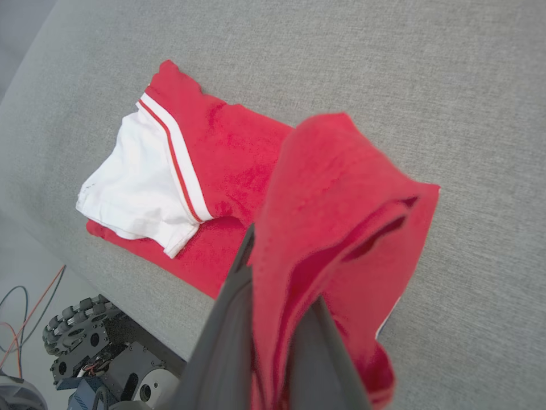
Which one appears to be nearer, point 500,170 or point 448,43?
point 500,170

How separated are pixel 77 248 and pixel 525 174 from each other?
0.42 meters

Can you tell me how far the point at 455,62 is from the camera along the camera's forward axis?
7.48 inches

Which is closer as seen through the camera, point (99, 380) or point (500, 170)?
point (500, 170)

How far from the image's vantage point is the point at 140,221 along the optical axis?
23.4cm

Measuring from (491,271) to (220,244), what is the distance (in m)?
0.18

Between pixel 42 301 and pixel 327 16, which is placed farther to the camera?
pixel 42 301

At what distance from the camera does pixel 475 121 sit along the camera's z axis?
178mm

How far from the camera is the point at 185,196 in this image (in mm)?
216

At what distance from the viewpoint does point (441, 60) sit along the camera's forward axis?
7.61 inches

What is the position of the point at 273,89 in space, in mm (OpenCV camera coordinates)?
(0, -98, 236)

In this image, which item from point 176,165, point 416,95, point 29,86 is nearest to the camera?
point 416,95

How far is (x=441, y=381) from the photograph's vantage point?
6.44 inches

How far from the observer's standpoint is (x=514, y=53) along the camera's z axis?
17.9cm

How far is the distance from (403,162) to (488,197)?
5.2 centimetres

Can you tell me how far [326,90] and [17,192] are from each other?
0.47m

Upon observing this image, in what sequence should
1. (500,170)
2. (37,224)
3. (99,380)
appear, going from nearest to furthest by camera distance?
(500,170)
(37,224)
(99,380)

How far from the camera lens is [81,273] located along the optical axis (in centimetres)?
31.5

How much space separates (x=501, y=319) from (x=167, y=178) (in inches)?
9.59

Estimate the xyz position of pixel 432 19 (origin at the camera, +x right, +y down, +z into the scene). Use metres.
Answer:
(0.116, -0.135, 0.202)

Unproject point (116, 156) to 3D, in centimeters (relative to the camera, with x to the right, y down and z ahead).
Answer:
(-15.1, -4.6, 26.0)

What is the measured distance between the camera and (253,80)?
9.69 inches

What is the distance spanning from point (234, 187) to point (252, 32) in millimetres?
158
